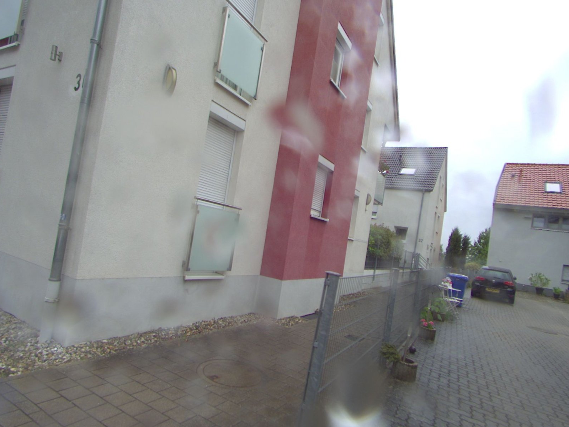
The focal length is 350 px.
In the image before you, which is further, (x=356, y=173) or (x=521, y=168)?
(x=521, y=168)

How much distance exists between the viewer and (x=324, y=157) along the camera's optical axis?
7.60m

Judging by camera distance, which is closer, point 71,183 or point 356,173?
point 71,183

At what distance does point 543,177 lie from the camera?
90.5 feet

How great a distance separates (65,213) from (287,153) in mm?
4103

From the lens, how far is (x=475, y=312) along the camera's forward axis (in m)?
11.9

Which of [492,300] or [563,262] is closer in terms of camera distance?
[492,300]

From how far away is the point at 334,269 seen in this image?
8816 mm

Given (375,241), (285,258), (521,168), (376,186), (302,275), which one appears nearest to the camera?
(285,258)

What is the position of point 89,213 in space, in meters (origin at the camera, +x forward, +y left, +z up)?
(3.79, 2.13, 0.00)

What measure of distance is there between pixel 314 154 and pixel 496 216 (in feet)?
79.3

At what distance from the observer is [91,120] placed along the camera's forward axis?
3926mm

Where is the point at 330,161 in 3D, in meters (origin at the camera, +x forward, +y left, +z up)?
(7.94, -1.04, 1.12)

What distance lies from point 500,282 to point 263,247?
1380 centimetres

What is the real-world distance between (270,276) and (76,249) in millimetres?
3637

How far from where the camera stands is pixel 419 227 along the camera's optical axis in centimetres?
2398

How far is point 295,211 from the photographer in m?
6.73

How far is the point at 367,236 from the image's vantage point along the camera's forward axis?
1271cm

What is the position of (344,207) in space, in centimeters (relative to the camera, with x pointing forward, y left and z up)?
(895, -153, 13)

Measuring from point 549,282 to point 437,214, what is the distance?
8373 millimetres

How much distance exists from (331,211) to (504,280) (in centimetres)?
1194

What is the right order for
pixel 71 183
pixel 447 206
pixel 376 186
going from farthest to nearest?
pixel 447 206 → pixel 376 186 → pixel 71 183

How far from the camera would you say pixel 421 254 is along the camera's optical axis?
78.1ft
